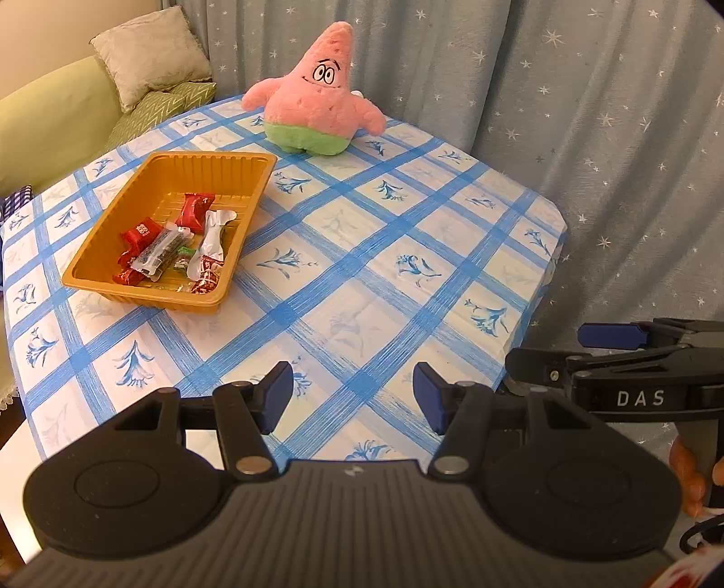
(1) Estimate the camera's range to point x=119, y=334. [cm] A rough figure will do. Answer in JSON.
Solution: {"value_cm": 32}
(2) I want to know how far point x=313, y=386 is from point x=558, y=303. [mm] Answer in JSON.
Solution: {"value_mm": 781}
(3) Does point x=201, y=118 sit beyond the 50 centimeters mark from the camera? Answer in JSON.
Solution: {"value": true}
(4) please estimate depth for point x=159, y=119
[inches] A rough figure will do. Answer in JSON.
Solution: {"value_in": 35}
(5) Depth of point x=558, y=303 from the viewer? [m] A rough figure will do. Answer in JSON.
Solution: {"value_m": 0.81}
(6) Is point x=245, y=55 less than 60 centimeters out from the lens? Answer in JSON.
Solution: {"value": false}
